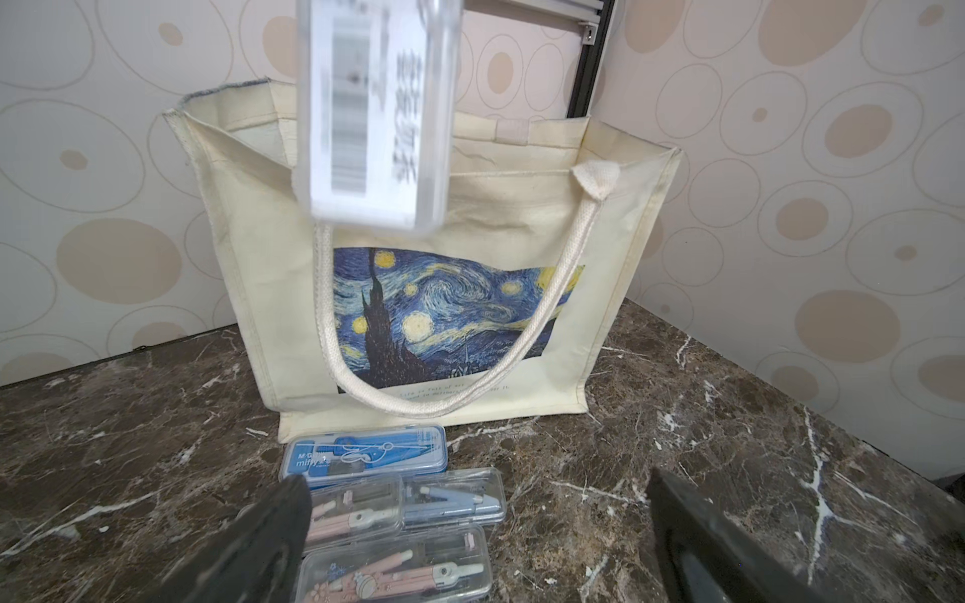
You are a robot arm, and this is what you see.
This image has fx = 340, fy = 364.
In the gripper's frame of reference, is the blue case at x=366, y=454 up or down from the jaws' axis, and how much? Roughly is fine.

down 20 centimetres

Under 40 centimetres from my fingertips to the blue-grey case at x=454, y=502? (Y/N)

Y

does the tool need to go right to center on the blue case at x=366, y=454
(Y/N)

N

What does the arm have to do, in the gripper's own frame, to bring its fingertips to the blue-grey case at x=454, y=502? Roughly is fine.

left 2 centimetres; down 21 centimetres; forward 14 centimetres

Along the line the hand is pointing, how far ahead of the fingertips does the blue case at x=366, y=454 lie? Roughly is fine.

18 centimetres

